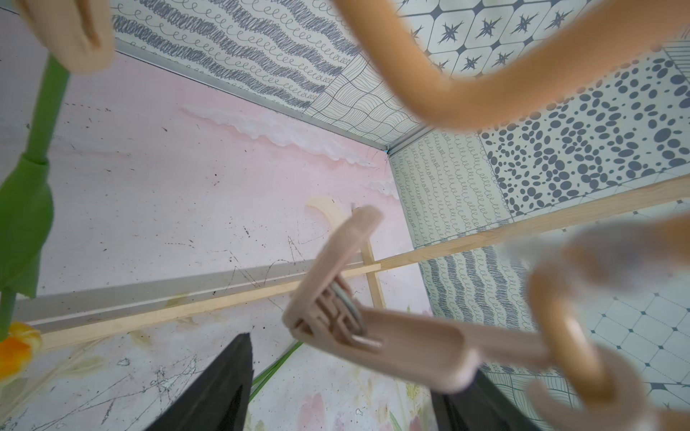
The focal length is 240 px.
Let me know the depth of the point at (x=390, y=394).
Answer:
0.491 m
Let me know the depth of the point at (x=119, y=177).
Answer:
0.301 m
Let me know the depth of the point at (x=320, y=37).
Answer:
0.437 m
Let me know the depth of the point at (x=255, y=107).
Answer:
0.491 m
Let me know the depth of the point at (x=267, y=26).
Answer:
0.398 m
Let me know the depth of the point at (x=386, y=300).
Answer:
0.578 m
